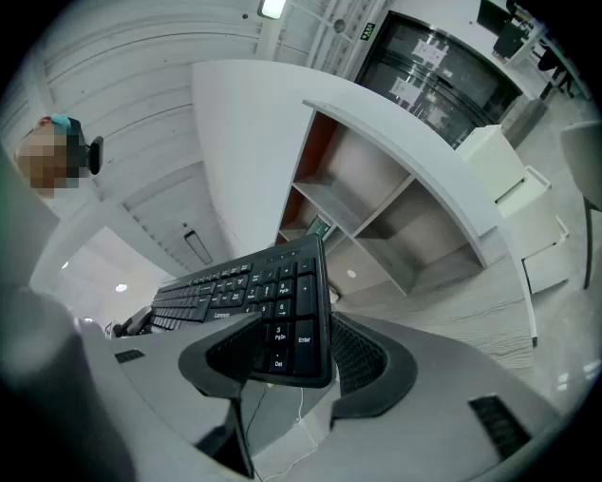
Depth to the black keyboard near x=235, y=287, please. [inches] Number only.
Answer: 5.4
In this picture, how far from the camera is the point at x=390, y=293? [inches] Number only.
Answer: 14.8
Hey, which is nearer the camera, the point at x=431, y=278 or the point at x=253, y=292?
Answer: point at x=253, y=292
